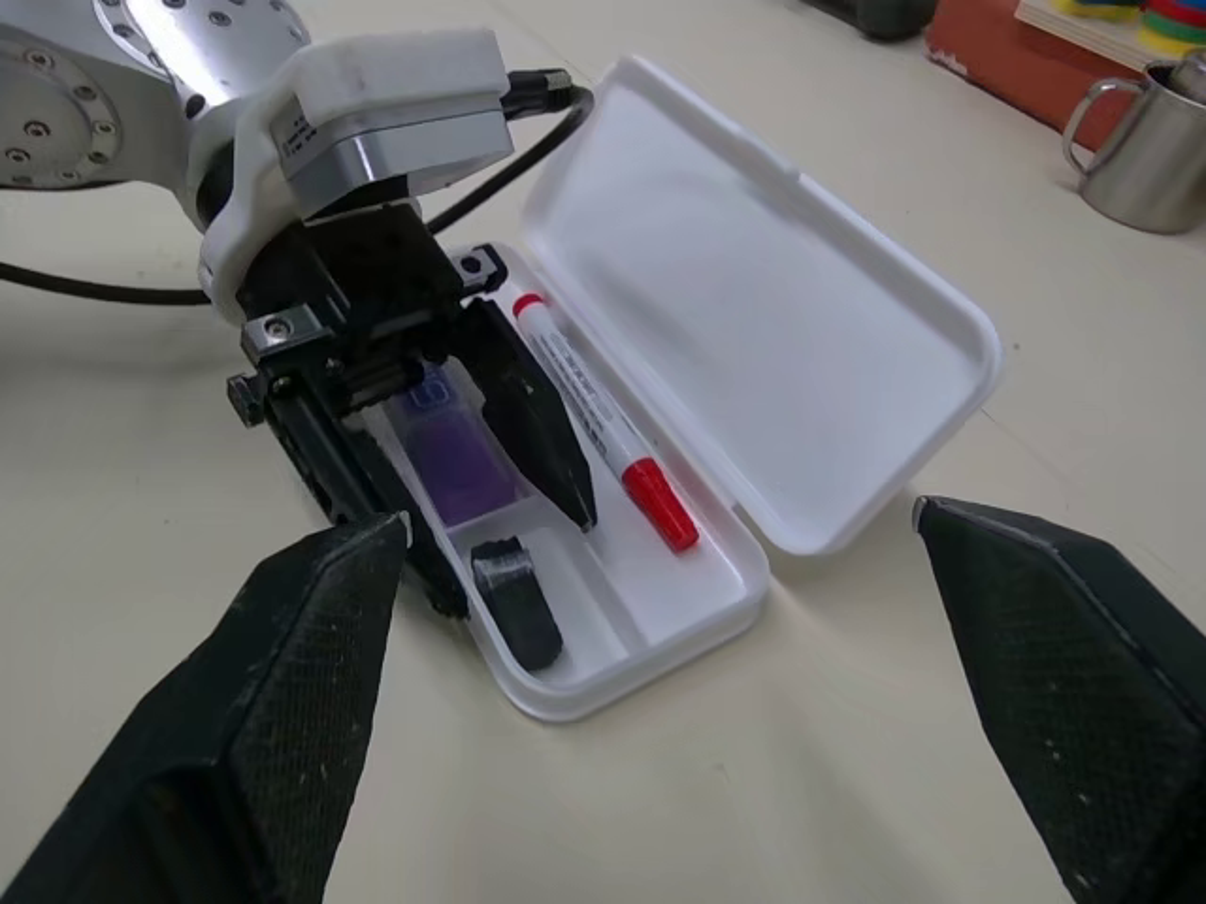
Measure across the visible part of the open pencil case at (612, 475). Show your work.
True size ≈ 16.4 cm
Opposite edges: (480, 647), (830, 193)
Size in pixels = √((830 - 480)² + (647 - 193)²) = 573 px
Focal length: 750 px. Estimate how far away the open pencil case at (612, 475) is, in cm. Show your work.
Distance = focal length · true size / size in pixels = 750 · 16.4 / 573 = 21.5 cm
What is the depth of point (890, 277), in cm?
20.5
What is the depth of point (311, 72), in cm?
13.8
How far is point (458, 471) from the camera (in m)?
0.25
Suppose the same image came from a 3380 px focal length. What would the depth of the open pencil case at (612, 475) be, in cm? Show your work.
Distance = focal length · true size / size in pixels = 3380 · 16.4 / 573 = 96.7 cm
